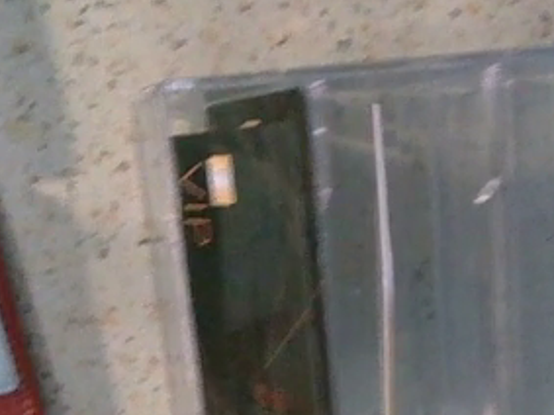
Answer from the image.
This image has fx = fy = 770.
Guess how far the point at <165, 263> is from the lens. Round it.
8 in
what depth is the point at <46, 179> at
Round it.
8 in
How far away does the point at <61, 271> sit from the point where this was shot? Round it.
8 in
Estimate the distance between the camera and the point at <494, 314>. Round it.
8 in
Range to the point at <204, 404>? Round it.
7 in
